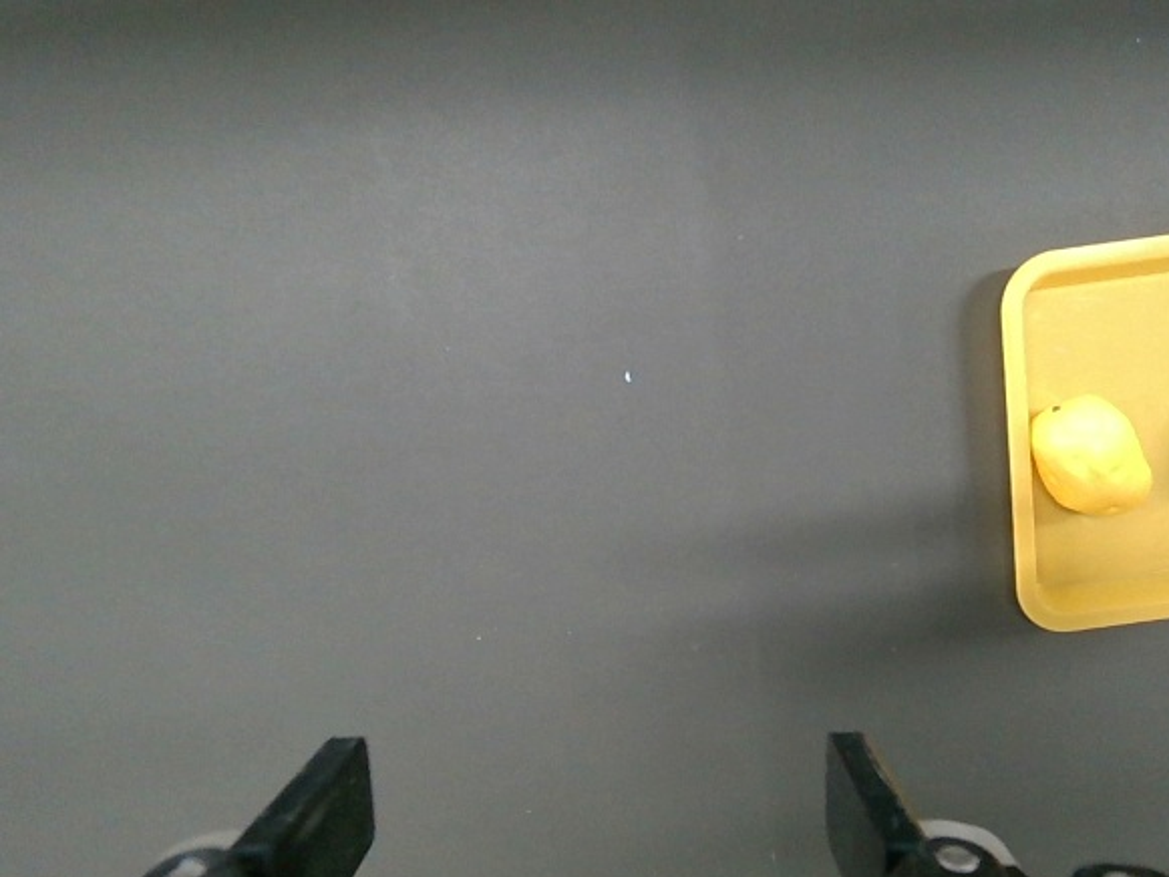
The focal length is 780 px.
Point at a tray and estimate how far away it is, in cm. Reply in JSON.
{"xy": [1023, 523], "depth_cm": 54.1}
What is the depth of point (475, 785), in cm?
59.6
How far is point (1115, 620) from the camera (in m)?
0.556
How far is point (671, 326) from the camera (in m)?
0.538
